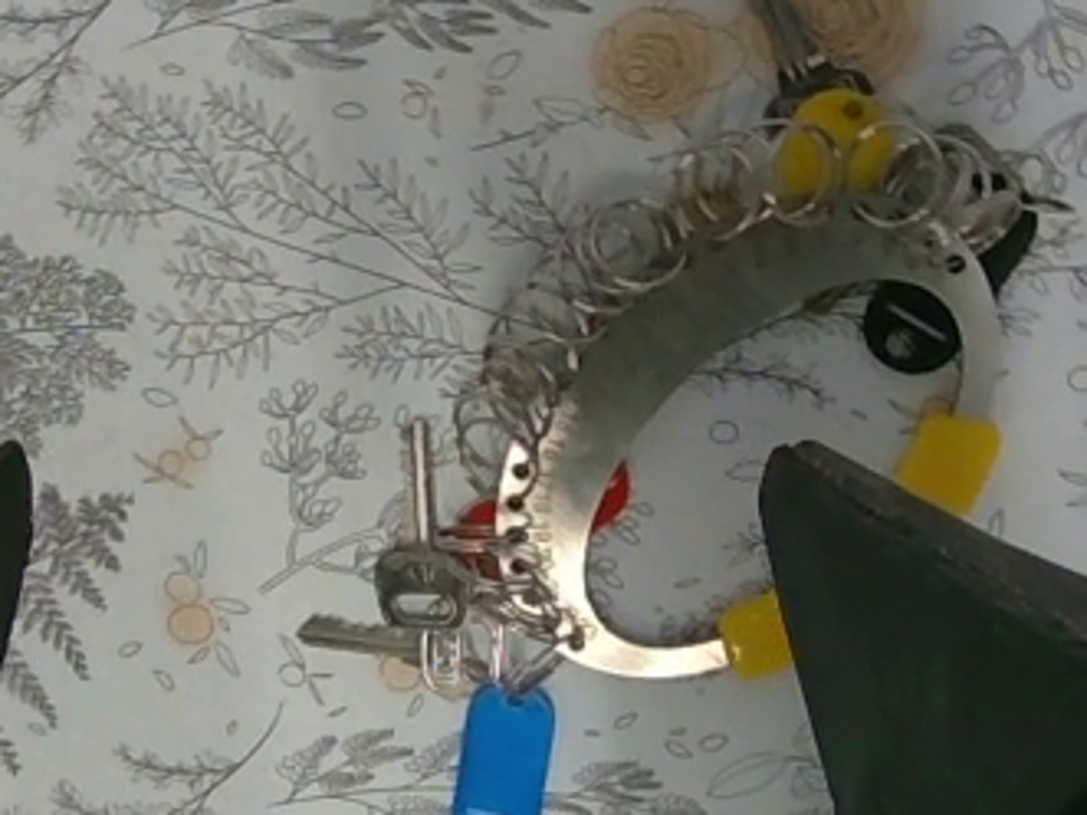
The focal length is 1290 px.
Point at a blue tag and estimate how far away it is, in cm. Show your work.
Pixel: (497, 767)
Edge pixels: (459, 766), (547, 778)
Apparent span = √((547 - 459)² + (778 - 766)²) = 89 px
Physical span ≈ 2.2 cm
Depth = focal length · physical span / apparent span = 1290 · 2.2 / 89 = 31.9 cm
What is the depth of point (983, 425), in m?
0.285
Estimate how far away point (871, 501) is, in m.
0.121
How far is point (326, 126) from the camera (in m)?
0.318
